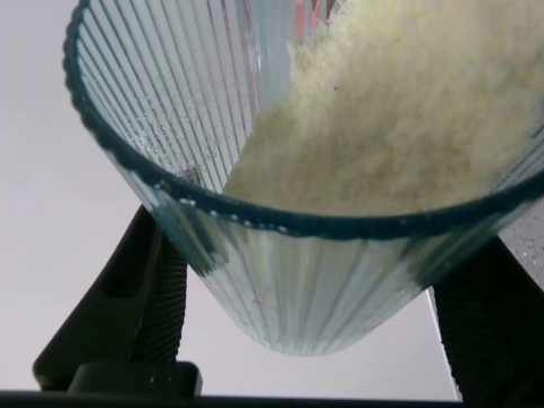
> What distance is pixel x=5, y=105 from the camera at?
It's about 35.8 cm away.
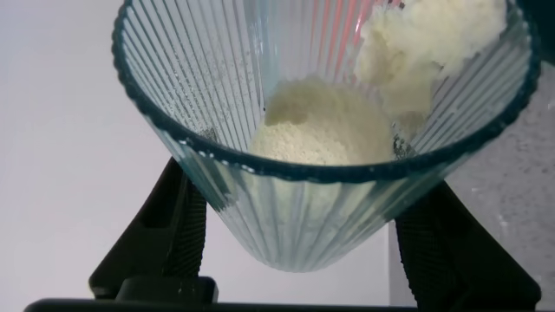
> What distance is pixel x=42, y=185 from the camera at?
It's about 40.4 cm away.
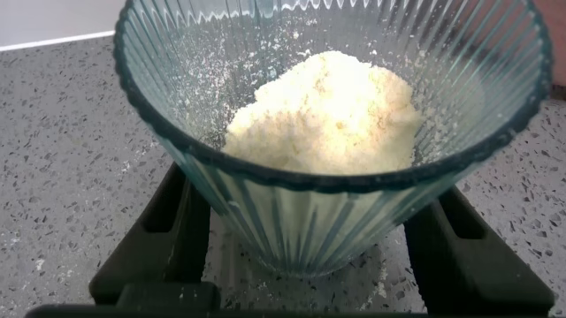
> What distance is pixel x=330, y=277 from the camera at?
It's about 12.9 cm away.
